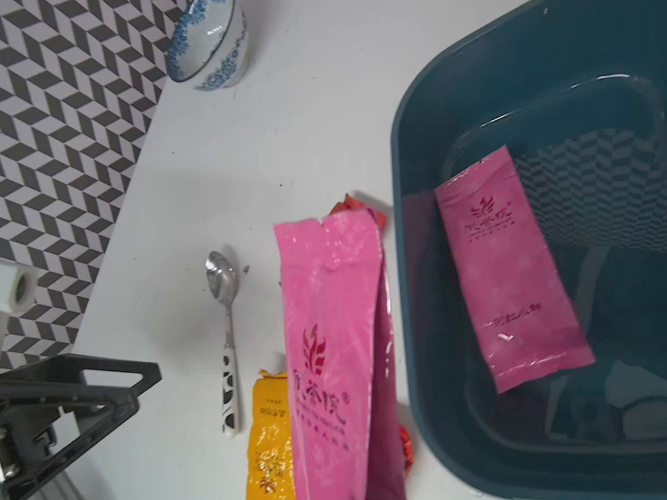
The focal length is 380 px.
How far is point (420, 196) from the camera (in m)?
0.241
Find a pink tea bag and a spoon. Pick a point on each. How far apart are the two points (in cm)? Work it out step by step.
Pink tea bag: pixel (531, 337), depth ~ 21.2 cm
Spoon: pixel (220, 271), depth ~ 39.4 cm
Difference in the image plane ~ 22.4 cm
Depth difference = 39.4 - 21.2 = 18.2 cm
Straight-line distance = sqrt(difference in the image plane**2 + depth difference**2) = sqrt(22.4**2 + 18.2**2) = 28.9 cm
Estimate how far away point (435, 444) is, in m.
0.189
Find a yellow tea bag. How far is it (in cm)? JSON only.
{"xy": [269, 491], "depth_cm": 28.6}
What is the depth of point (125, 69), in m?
0.615
